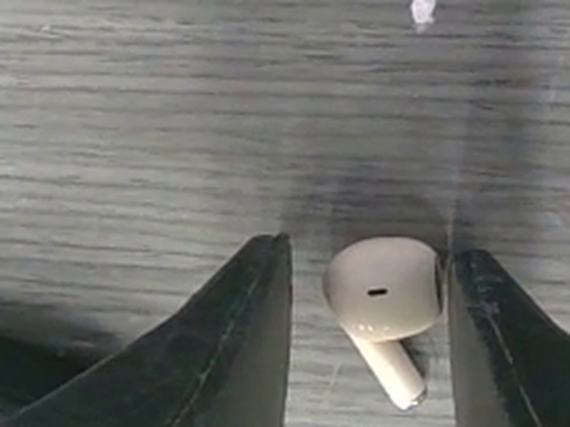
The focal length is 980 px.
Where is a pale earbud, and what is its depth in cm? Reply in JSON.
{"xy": [383, 280], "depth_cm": 14.6}
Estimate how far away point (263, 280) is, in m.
0.125
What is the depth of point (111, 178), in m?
0.155
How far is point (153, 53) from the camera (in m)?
0.145
